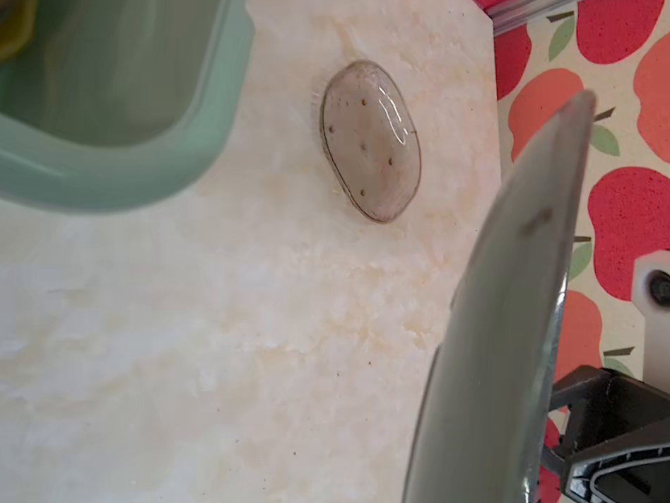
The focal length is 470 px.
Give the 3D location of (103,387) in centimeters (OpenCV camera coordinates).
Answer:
(-13.4, 7.7, 30.8)

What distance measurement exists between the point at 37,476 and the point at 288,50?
0.34 m

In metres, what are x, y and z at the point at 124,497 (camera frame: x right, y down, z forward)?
(-0.125, 0.140, 0.309)

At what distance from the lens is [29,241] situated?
292 mm

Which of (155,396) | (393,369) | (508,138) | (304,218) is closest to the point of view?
(155,396)

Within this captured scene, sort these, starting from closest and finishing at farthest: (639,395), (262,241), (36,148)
(36,148)
(639,395)
(262,241)

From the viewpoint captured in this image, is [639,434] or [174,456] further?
[174,456]

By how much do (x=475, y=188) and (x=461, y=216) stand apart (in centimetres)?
6.4

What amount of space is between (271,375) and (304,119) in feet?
0.70

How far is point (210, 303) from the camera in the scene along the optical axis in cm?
36.2

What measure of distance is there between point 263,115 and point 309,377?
0.690 ft

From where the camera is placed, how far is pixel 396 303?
513 mm

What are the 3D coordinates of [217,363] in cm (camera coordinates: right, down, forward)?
(-8.2, 7.7, 36.1)

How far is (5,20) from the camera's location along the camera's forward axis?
261mm

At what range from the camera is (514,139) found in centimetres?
78.6

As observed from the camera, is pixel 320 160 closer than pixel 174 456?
No

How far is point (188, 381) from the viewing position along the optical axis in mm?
344

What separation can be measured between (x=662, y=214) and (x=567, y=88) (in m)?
0.24

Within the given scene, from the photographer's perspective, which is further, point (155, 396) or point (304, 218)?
point (304, 218)

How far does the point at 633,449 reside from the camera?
193 mm

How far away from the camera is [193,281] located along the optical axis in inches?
13.98

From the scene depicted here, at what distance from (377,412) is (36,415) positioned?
0.29 metres

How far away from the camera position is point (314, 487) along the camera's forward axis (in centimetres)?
41.1
